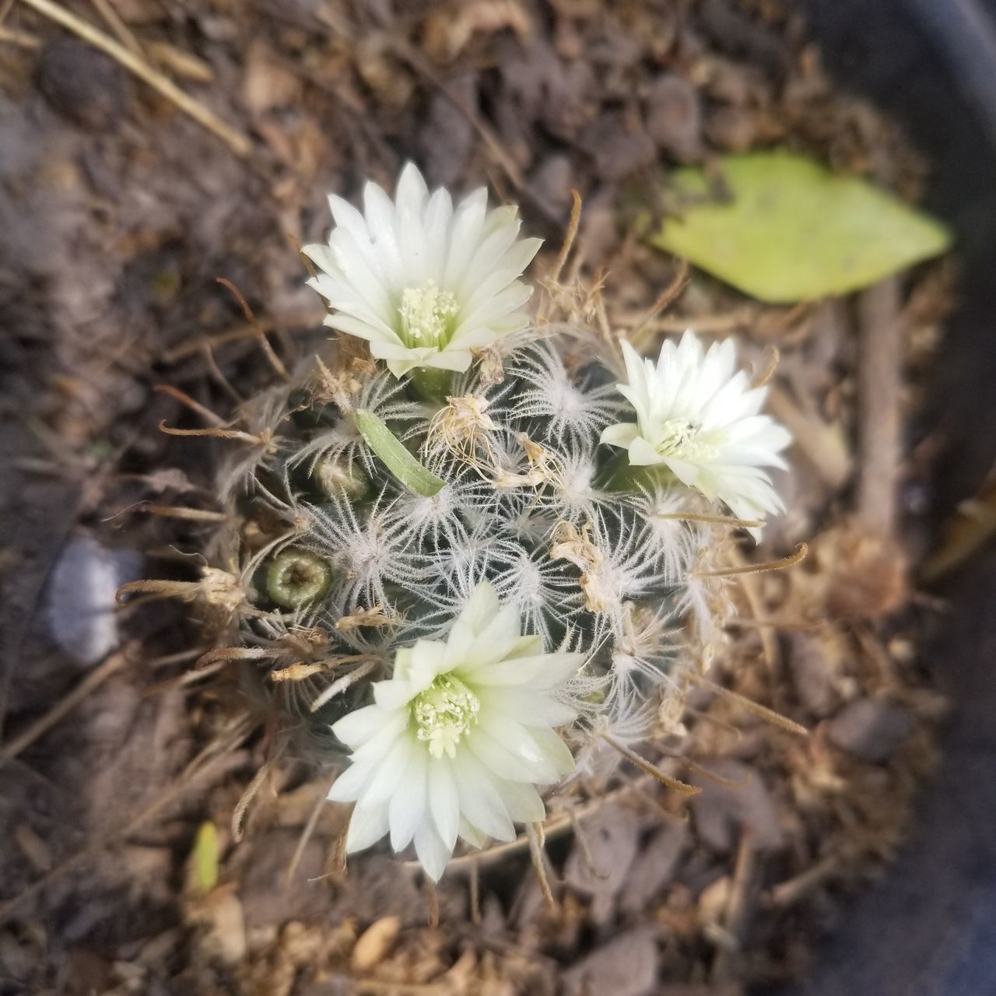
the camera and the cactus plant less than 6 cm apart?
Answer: no
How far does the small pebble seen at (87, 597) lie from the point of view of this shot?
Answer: 12.6 cm
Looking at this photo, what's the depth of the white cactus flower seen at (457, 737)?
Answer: 9.8 cm
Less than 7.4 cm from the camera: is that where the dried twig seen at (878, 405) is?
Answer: no
